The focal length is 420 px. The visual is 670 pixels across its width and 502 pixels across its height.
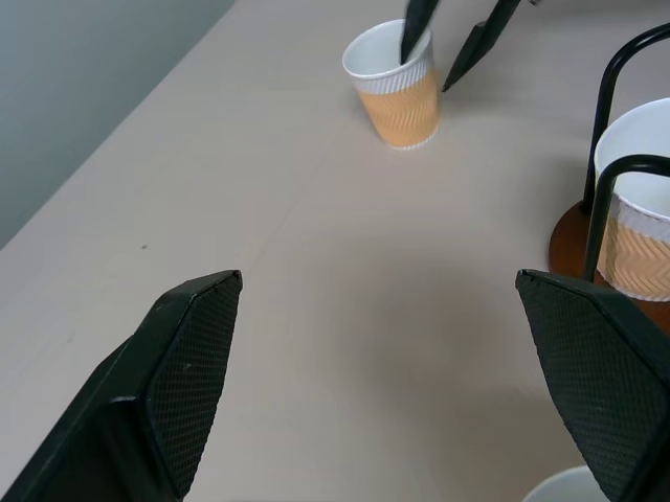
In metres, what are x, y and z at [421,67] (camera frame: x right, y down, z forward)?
(0.065, -0.140, 0.308)

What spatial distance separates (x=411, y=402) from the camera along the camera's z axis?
25.5cm

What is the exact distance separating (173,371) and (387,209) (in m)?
0.295

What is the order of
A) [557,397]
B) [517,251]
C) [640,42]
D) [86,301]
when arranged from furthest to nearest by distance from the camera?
[86,301]
[517,251]
[640,42]
[557,397]

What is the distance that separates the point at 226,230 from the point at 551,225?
0.286 m

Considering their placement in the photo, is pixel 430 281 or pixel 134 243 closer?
pixel 430 281

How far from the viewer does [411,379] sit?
263 mm

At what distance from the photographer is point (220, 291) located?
8.9 cm

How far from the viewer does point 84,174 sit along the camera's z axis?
1.997 ft

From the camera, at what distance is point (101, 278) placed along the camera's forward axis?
451mm

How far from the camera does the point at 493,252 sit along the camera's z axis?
0.948 feet

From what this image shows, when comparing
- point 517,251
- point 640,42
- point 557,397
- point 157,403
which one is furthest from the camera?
point 517,251

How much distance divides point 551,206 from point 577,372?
9.62 inches

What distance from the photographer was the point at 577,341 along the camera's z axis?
3.08 inches

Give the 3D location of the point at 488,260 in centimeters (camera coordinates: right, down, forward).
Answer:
(10.7, 0.6, 28.7)

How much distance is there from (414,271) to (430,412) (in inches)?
3.96

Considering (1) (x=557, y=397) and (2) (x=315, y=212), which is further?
(2) (x=315, y=212)

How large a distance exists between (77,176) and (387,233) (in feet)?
1.710

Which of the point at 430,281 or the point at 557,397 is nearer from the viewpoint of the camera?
the point at 557,397

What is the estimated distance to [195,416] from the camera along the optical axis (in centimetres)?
7.2

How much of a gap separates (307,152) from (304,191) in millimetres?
55

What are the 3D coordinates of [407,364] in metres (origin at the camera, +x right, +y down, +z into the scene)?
(0.047, 0.073, 0.269)

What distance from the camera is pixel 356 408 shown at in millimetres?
266
